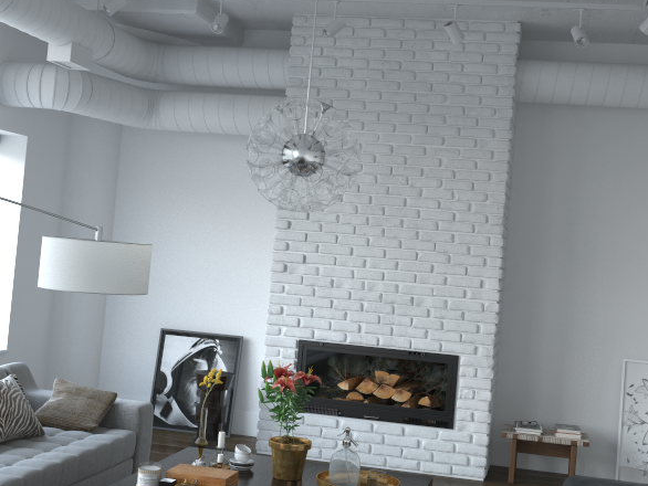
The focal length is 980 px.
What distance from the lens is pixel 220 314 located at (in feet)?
25.8

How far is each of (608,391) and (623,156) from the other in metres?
1.74

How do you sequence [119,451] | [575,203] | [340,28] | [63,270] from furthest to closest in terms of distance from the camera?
[575,203], [340,28], [119,451], [63,270]

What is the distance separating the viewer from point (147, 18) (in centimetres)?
718

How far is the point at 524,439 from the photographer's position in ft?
22.2

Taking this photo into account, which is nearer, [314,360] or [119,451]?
[119,451]

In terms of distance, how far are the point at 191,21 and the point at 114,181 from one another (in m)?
1.63

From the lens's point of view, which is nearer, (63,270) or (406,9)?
(63,270)

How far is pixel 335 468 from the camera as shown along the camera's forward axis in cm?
451

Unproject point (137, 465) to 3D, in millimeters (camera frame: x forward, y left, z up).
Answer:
(5669, 1053, -1260)

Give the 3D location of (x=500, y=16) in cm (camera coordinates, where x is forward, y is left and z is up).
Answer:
(672, -123, 158)

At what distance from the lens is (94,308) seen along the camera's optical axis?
26.3 feet

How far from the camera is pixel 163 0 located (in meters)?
6.94

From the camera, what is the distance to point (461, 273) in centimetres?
685

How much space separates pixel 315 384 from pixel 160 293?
5.47 ft

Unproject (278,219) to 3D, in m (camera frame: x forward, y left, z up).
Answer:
(7.18, 0.33, 0.18)

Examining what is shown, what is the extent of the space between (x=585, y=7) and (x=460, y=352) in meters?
2.48

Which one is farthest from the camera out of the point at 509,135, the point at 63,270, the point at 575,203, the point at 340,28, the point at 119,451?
the point at 575,203

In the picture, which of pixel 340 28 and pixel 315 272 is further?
pixel 315 272

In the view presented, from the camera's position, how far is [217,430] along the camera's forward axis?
22.9ft

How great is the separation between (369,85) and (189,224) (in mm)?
1954

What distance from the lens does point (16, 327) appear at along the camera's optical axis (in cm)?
741

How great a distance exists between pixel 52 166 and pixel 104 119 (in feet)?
2.30
